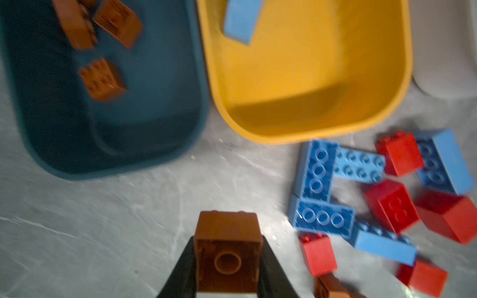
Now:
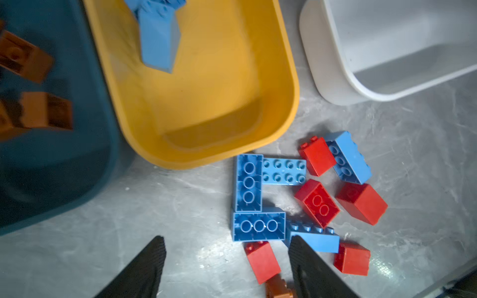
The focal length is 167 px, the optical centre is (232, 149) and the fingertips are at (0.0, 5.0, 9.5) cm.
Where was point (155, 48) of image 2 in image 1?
[240, 15]
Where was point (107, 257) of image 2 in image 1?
[169, 217]
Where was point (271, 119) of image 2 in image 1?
[355, 105]
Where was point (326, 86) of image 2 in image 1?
[432, 74]
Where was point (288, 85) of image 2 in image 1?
[394, 71]
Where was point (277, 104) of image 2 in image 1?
[367, 91]
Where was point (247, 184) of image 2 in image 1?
[316, 172]
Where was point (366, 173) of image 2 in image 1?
[465, 183]
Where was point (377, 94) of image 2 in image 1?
out of view
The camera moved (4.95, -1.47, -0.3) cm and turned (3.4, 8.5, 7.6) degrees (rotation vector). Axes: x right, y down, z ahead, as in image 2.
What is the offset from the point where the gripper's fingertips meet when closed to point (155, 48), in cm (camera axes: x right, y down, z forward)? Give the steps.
Match in image 1: (240, 15)
Lens distortion: small
Without the rotation = (240, 15) rotated by (-3.4, -8.5, -7.6) degrees = (199, 31)
Shift in x = 199 - 155 = 44 px
Pixels from centre = 199 - 232 = -33 px
Depth = (focal length * move right - pixels from centre * move ahead) / shift = (167 * 4.95 - (-33) * (-0.3)) / 44 = (826.65 - 9.9) / 44 = 816.75 / 44 = 18.6 cm
Right of the camera: about -8.6 cm
Down from the camera: about -10.6 cm
From the fingertips = (right, down, depth) - fingertips = (-8.6, -10.6, 18.6) - (0.0, 5.0, 9.5) = (-8.6, -15.6, 9.1) cm
If I closed now, would that point be between the fingertips? no
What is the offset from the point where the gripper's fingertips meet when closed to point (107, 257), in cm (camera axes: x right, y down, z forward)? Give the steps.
Match in image 1: (169, 217)
Lens distortion: small
Without the rotation = (169, 217) rotated by (-3.4, -8.5, -7.6) degrees = (148, 244)
Shift in x = 148 - 107 = 41 px
Pixels from centre = 148 - 232 = -84 px
Depth = (focal length * move right - pixels from centre * move ahead) / shift = (167 * 4.95 - (-84) * (-0.3)) / 41 = (826.65 - 25.2) / 41 = 801.45 / 41 = 19.5 cm
Right of the camera: about -14.6 cm
Down from the camera: about 11.8 cm
From the fingertips = (right, down, depth) - fingertips = (-14.6, 11.8, 19.5) - (0.0, 5.0, 9.5) = (-14.6, 6.8, 10.0) cm
If I closed now, would that point be between the fingertips? no
